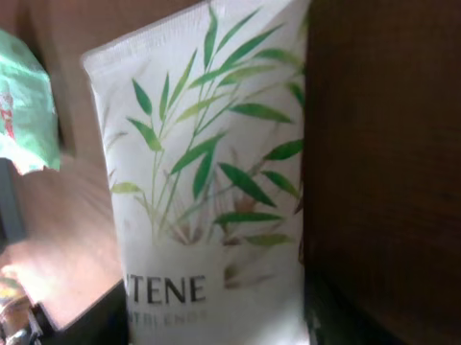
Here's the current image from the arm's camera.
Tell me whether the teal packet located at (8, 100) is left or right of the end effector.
left

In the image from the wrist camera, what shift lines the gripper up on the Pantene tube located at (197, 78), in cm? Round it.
left by 1 centimeter, then up by 6 centimeters

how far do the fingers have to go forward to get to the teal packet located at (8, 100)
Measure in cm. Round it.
17 centimeters

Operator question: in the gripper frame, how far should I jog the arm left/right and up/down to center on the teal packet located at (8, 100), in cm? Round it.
left by 17 centimeters, up by 2 centimeters

